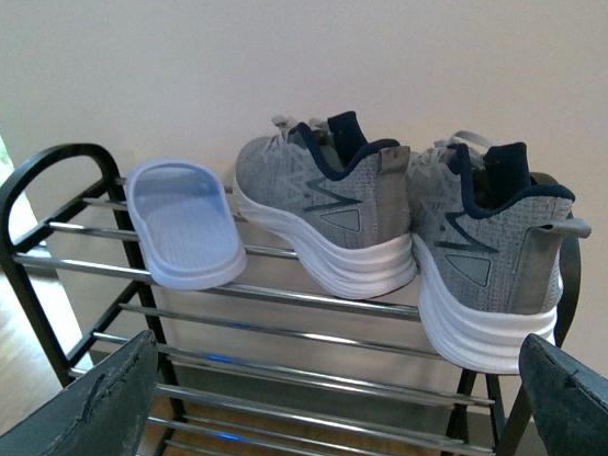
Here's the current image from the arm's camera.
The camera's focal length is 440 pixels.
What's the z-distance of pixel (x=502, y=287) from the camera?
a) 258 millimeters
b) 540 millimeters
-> a
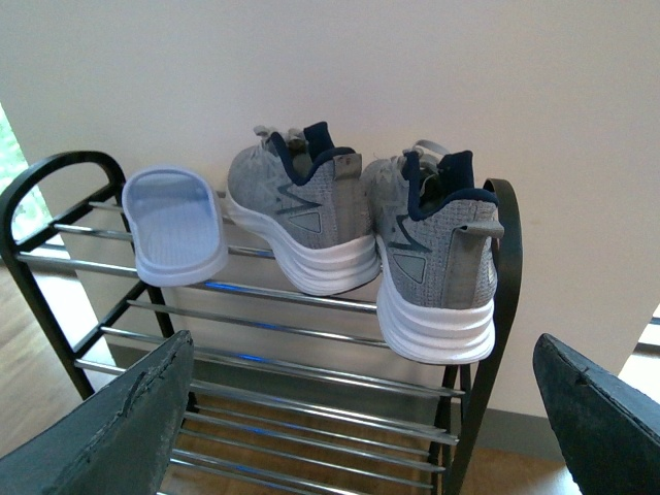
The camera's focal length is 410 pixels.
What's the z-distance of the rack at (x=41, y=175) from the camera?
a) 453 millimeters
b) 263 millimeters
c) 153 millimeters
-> a
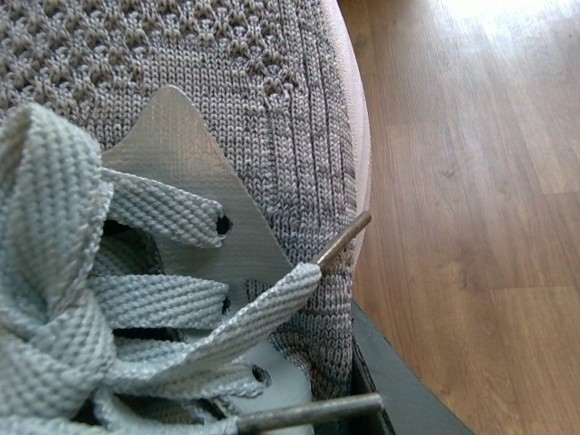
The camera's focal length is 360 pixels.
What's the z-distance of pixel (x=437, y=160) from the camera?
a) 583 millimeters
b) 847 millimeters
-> a
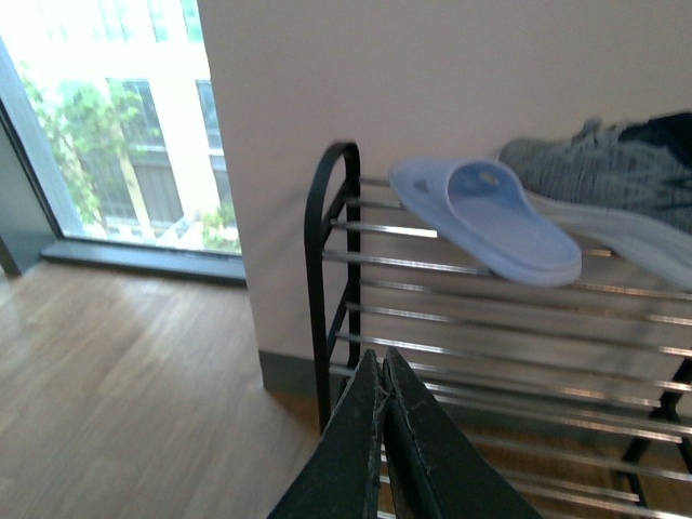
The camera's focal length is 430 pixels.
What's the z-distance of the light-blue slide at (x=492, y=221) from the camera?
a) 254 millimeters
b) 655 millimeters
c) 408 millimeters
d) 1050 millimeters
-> c
